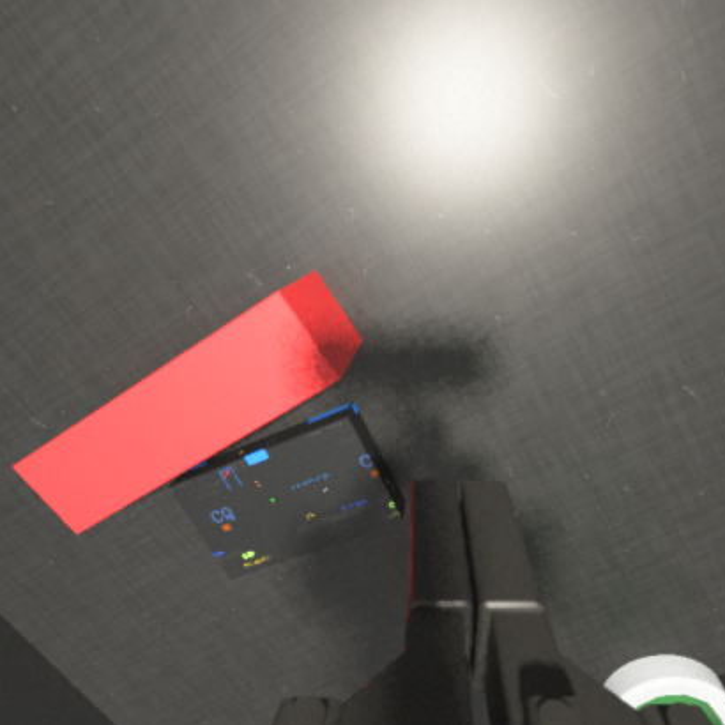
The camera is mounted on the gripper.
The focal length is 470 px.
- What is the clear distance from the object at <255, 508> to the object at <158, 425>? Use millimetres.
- 13 mm.
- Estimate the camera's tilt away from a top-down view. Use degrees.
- 21°.
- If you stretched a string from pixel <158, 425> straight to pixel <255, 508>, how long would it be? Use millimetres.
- 94 mm.
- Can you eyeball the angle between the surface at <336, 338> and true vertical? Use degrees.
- 0°.
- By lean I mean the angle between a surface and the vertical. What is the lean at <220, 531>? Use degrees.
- 90°.
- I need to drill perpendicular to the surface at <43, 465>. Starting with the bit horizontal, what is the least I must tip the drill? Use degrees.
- 90°.
